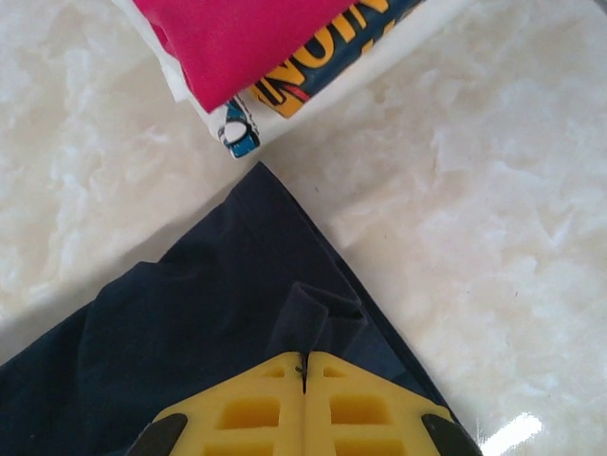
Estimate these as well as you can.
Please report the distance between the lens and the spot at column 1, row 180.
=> around 24.3 cm
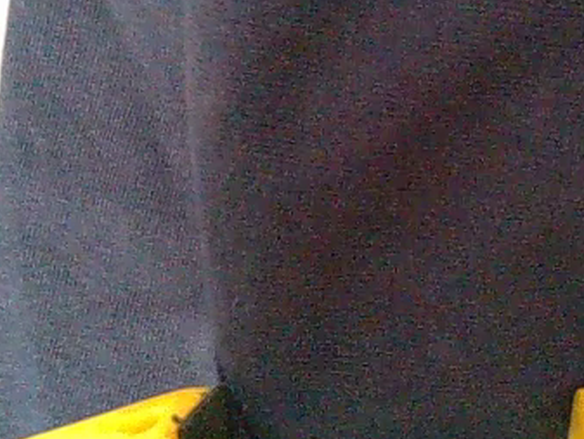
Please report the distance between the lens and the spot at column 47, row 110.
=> around 13.0 cm
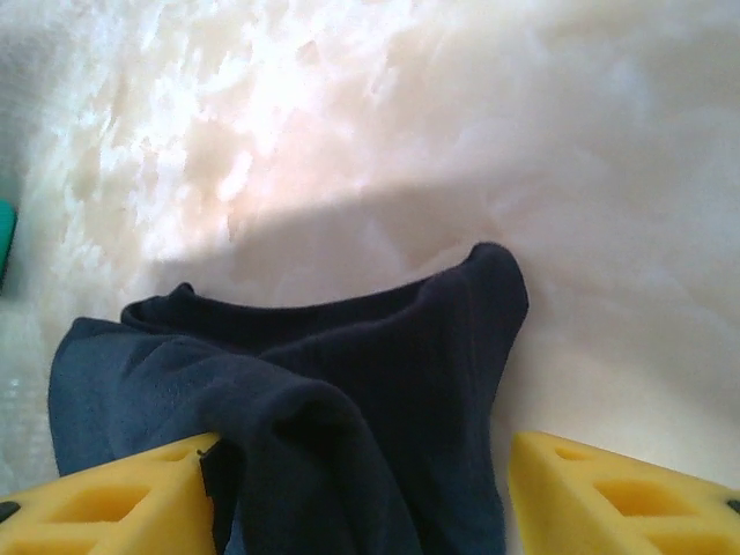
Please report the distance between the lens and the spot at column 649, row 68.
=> around 11.9 cm
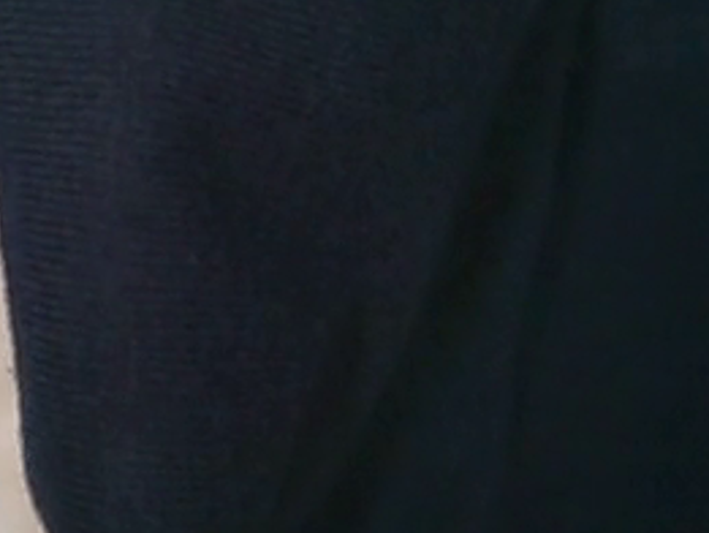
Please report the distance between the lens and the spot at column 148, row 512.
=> around 7.6 cm
